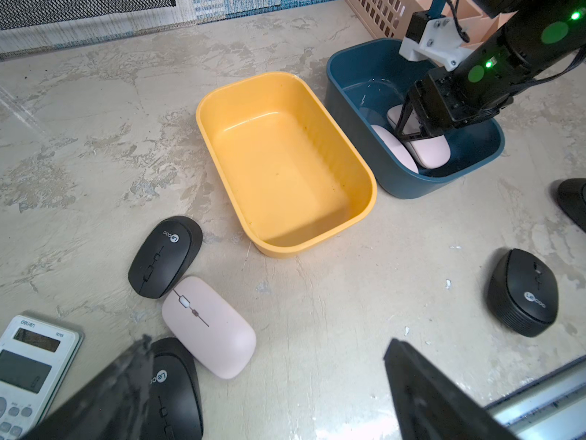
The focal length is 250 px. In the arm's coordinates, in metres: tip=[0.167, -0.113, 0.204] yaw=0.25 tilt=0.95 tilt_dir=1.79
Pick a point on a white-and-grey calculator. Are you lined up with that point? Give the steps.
White-and-grey calculator: at (10, 377)
Spot straight below the gripper: (269, 351)
Offset right in the image ≈ -0.252 m
Offset up in the image ≈ -0.019 m
Image right, in the arm's axes = (cos(yaw), sin(yaw)) = (cos(0.25), sin(0.25)) = (0.969, 0.247)
Image up, in the arm's axes = (-sin(yaw), cos(yaw)) = (-0.247, 0.969)
Move = offset right * image right + offset up * image up = -0.252 * (0.969, 0.247) + (-0.019) * (-0.247, 0.969) = (-0.239, -0.081) m
New position = tip + move = (0.167, -0.113) + (-0.239, -0.081) = (-0.072, -0.194) m
Distance to move = sqrt((-0.239)^2 + (-0.081)^2) = 0.252 m
Lined up (within 0.02 m)? 0.252 >= 0.02, so no
